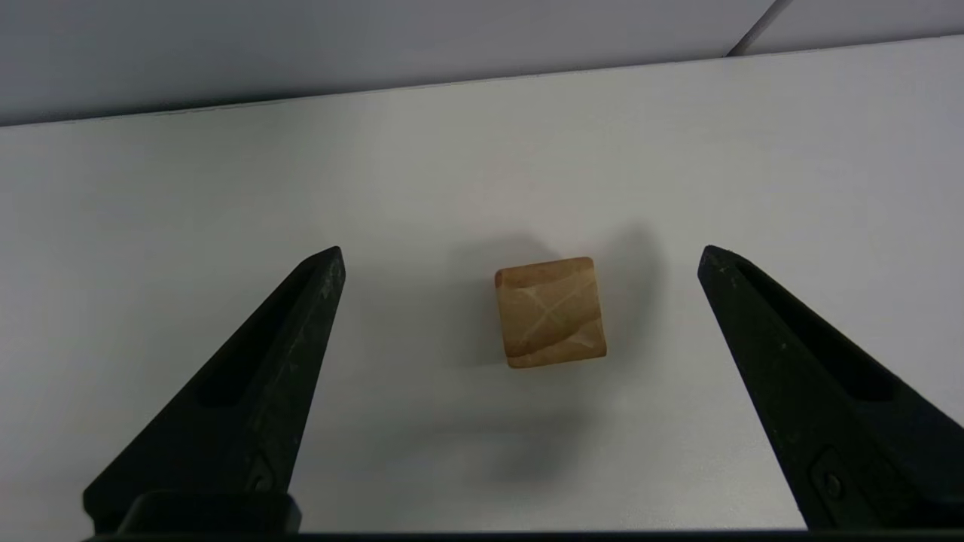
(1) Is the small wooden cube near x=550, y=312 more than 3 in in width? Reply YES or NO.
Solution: NO
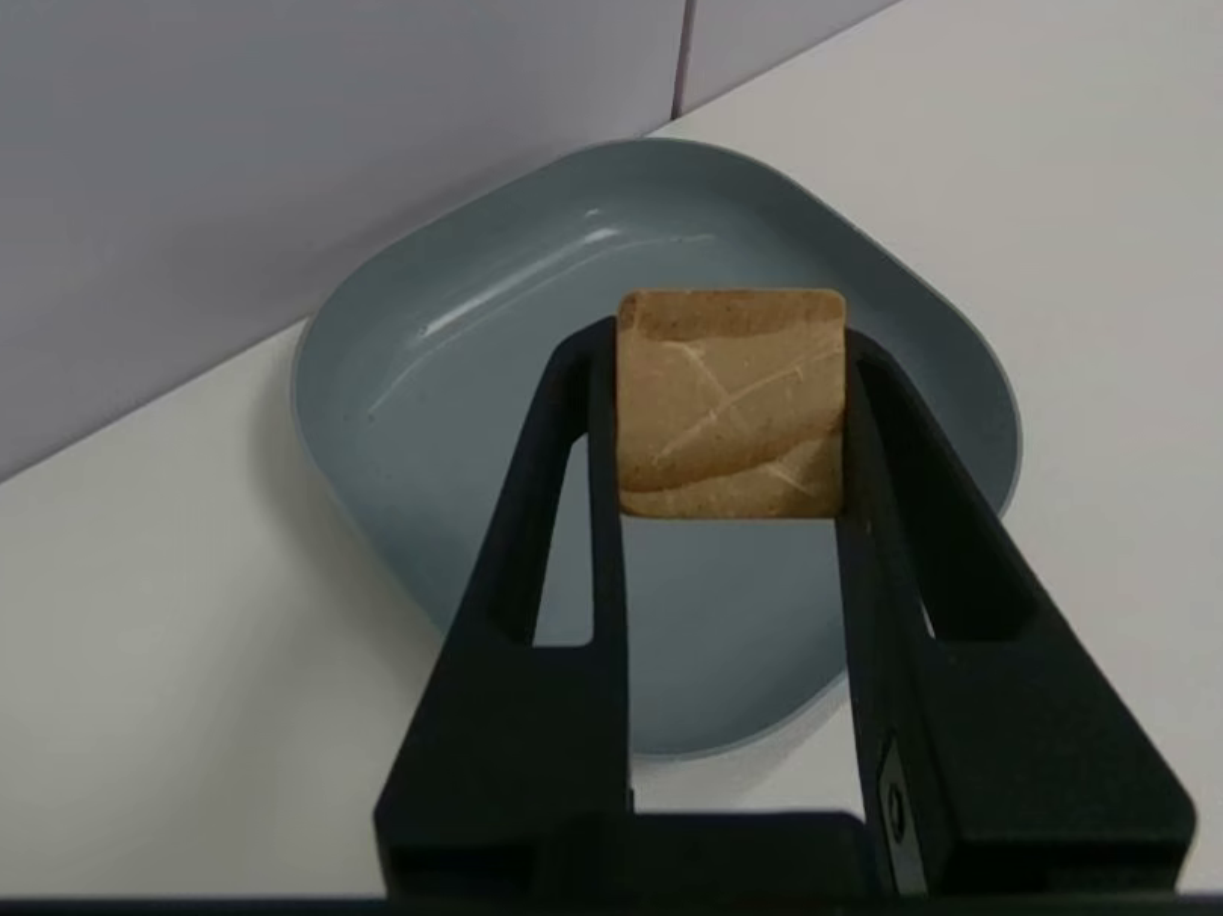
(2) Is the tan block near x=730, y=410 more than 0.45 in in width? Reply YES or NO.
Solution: YES
